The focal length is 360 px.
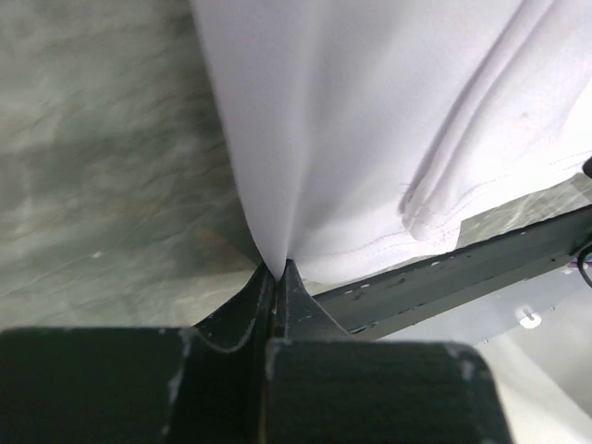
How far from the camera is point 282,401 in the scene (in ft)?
0.098

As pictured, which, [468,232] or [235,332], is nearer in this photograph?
[235,332]

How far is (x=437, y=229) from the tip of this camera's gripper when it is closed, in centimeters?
8.0

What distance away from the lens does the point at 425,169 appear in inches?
5.48

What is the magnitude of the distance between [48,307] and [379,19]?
130 millimetres

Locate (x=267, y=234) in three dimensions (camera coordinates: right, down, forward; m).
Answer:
(-0.010, 0.004, 0.129)

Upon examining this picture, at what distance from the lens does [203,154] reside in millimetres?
94

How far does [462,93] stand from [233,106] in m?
0.075

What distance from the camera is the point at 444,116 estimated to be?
11.9 cm

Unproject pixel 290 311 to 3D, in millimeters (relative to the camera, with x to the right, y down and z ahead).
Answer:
(-1, 22, 91)

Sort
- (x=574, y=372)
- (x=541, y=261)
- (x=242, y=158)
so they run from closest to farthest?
1. (x=242, y=158)
2. (x=541, y=261)
3. (x=574, y=372)

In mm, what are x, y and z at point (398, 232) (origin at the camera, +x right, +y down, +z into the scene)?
(48, 4, 168)

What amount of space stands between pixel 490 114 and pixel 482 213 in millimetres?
88

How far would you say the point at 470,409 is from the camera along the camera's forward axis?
0.030 meters

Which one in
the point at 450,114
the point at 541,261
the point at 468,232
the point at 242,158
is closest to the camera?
the point at 242,158

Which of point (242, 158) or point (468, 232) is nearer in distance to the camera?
point (242, 158)

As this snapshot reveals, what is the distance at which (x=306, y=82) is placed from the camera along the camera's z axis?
8.8 cm

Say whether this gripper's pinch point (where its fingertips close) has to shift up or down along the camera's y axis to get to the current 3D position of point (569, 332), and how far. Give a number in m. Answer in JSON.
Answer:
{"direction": "down", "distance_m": 0.247}

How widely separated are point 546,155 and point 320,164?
12.1 cm

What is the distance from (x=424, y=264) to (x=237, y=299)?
15.7cm

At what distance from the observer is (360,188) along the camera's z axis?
12.9cm

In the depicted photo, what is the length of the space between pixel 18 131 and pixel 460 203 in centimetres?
15.8

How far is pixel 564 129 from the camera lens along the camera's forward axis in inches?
6.00

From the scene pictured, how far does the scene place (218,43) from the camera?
73 mm

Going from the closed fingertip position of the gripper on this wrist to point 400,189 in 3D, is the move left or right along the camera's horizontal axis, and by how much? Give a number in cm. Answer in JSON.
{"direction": "right", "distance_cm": 4.7}

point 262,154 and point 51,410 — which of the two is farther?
point 262,154

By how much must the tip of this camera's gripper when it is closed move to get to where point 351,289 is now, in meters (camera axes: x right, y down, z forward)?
(0.039, 0.021, 0.062)
